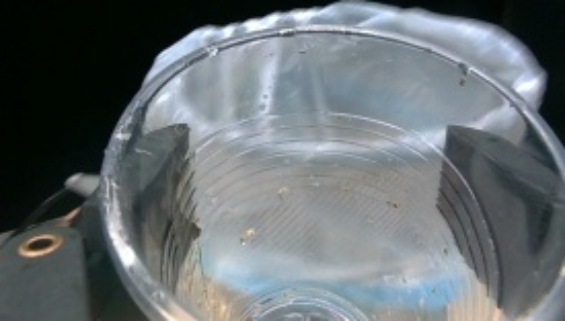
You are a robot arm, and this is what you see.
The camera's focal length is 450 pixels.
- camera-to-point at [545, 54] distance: 152cm
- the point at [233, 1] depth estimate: 128cm
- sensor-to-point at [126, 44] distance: 120cm
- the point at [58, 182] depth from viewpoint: 132cm
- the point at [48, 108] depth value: 120cm
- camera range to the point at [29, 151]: 124cm
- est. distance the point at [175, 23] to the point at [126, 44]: 15cm
